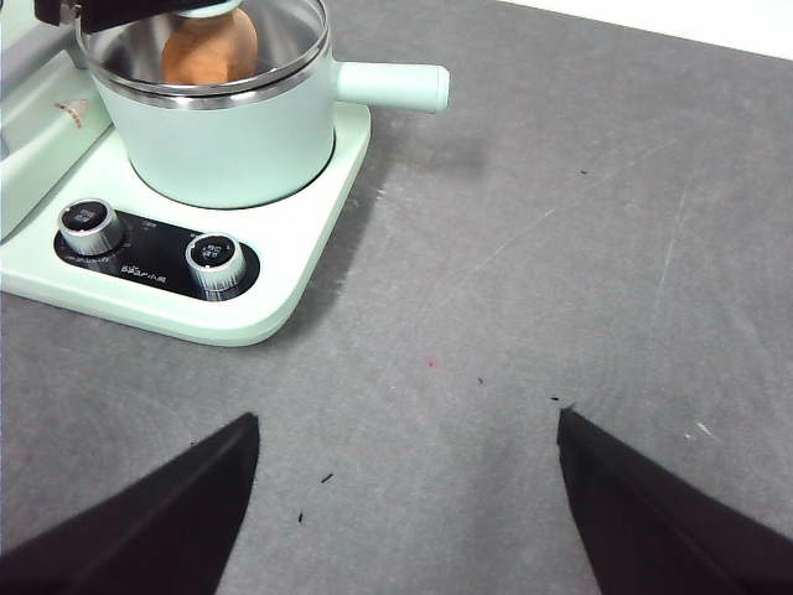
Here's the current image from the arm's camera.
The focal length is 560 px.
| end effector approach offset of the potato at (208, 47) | 11.4 inches |
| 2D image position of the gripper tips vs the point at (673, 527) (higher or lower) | higher |
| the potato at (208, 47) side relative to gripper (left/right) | left |
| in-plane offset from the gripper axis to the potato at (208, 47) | left by 5.0 inches, then up by 3.5 inches |
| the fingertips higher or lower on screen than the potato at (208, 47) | lower |
